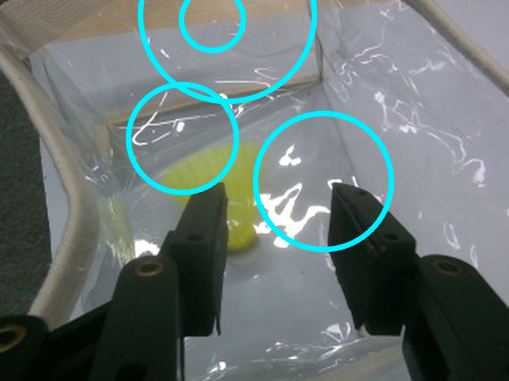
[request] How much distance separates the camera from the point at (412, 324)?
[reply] 0.070 m
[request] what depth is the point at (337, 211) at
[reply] 0.093 m
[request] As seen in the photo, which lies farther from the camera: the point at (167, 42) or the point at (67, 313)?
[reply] the point at (167, 42)
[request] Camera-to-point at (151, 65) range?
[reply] 0.300 m
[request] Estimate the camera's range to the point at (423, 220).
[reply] 0.295 m
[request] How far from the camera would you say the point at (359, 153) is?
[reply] 0.306 m
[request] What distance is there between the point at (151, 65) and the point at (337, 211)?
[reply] 0.263 m
